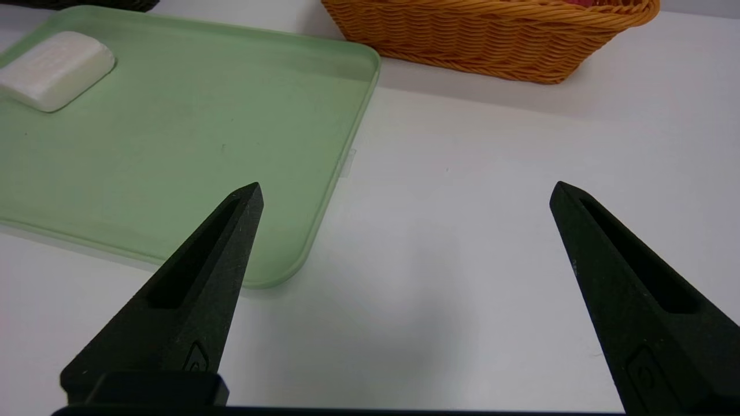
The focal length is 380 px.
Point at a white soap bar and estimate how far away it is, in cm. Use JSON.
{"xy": [65, 64], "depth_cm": 34.0}
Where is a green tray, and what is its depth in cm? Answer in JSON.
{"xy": [224, 108], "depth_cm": 34.4}
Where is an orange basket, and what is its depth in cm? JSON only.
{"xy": [515, 39], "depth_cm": 31.4}
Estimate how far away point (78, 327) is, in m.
0.238
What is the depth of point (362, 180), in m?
0.299
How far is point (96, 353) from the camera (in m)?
0.061
